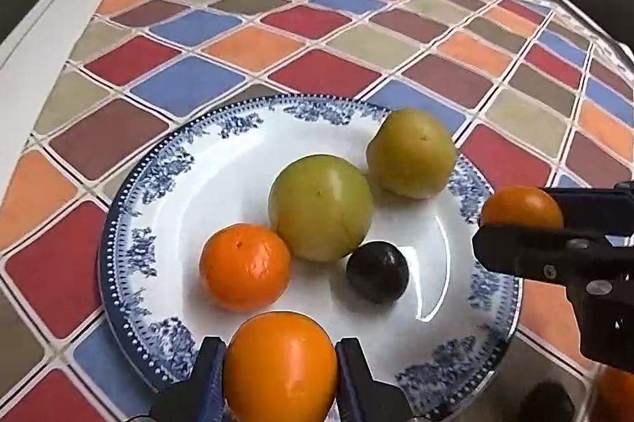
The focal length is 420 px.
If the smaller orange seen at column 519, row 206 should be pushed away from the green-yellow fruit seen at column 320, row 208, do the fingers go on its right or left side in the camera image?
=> left
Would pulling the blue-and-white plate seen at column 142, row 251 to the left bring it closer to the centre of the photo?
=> no
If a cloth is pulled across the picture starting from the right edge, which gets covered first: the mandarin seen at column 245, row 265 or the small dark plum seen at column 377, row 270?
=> the small dark plum
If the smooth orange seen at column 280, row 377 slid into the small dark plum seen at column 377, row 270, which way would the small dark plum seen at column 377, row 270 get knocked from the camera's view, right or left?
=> right
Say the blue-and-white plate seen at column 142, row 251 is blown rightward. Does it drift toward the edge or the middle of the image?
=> the middle
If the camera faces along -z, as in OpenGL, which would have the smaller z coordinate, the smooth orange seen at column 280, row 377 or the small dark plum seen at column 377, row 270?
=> the small dark plum
